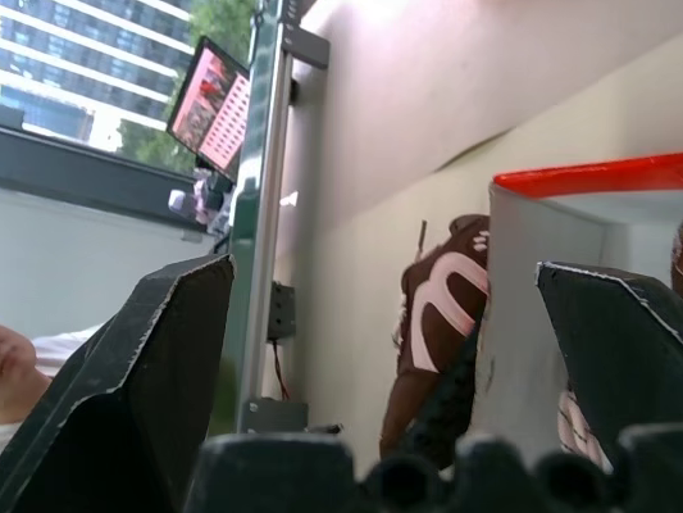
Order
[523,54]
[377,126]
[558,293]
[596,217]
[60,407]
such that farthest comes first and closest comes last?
[377,126] → [523,54] → [596,217] → [558,293] → [60,407]

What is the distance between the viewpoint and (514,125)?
31.8 cm

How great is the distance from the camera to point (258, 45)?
0.661m

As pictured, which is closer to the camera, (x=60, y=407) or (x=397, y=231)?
(x=60, y=407)

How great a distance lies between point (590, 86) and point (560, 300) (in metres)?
0.222

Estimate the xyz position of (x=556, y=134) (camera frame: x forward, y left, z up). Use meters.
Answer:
(0.286, -0.123, 0.070)

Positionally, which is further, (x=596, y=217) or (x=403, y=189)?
(x=403, y=189)

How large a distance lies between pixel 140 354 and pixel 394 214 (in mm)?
366

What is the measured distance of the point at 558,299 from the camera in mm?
98

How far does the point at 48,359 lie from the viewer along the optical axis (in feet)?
3.104

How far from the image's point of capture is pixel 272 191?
54.8 centimetres

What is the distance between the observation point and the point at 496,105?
336 mm

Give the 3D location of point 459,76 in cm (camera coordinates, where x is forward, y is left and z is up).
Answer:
(37.8, -8.9, 13.6)

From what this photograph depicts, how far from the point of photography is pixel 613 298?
78mm

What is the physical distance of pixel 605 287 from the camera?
8.0cm

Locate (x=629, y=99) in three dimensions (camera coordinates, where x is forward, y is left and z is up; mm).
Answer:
(249, -144, 79)

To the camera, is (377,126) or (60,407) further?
(377,126)

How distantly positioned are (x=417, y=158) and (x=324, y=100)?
0.233 metres

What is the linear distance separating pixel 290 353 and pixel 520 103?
33.2 centimetres

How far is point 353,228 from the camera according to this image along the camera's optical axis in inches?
18.67

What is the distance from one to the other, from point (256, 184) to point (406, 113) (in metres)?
0.188

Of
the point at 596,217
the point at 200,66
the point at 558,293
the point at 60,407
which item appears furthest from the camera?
the point at 200,66

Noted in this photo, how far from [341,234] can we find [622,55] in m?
0.285
